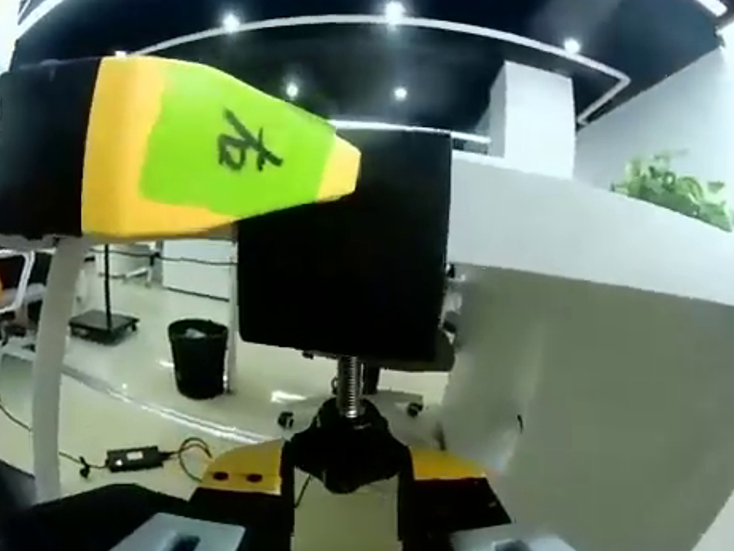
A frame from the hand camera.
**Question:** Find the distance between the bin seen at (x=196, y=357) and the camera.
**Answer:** 121.1 cm

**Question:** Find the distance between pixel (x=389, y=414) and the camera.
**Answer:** 133.3 cm

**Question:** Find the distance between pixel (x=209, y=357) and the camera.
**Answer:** 124.1 cm

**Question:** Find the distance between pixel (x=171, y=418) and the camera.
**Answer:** 103.5 cm

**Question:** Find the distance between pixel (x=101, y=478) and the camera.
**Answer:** 60.8 cm

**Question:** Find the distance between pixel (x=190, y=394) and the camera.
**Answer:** 123.2 cm

